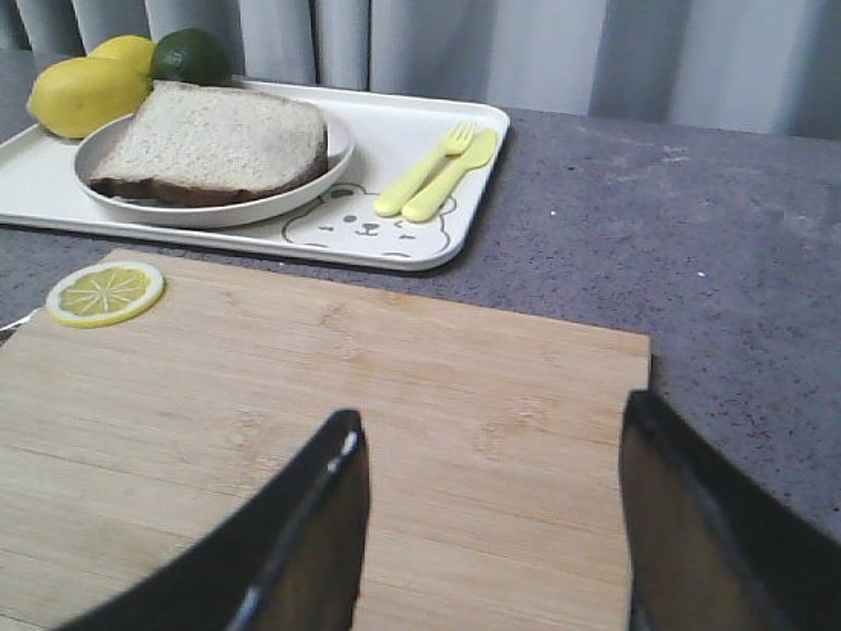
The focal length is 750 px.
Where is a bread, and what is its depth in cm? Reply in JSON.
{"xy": [202, 146], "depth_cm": 51.3}
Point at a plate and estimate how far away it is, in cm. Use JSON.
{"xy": [134, 210], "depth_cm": 48.2}
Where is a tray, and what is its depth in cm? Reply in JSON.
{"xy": [395, 129], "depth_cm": 66.0}
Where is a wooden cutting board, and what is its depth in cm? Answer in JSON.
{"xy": [144, 425], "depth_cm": 34.6}
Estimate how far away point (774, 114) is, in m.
0.70
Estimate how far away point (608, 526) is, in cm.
30.5
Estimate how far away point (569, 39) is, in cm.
70.6
